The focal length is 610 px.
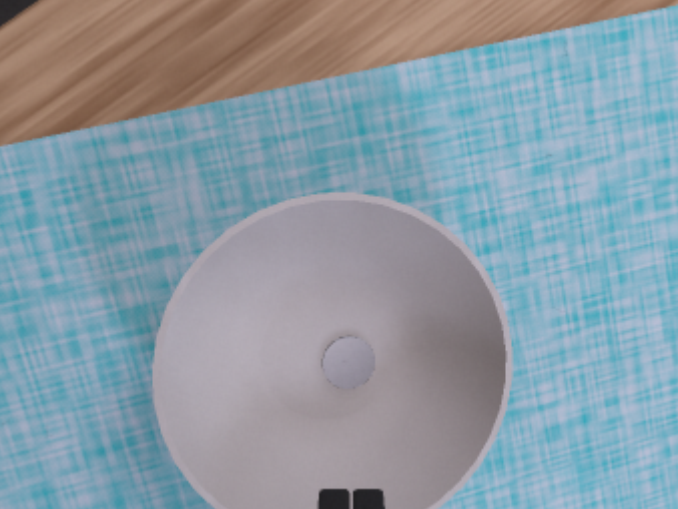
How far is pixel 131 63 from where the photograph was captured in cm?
27.4

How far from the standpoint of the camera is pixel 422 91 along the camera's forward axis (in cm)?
29.3

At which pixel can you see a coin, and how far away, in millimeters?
(348, 361), 290 millimeters

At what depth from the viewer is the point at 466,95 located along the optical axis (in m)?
0.296

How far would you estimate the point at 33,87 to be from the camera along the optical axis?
0.881 feet

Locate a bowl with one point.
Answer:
(277, 391)

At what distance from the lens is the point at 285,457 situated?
0.282 m

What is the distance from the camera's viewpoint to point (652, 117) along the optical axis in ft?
1.022

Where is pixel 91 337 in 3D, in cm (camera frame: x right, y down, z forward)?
(-11.2, 3.9, 27.7)

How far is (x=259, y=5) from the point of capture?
28.1 centimetres

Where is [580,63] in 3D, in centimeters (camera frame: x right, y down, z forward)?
(11.8, -9.2, 30.4)

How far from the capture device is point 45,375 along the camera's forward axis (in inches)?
10.84
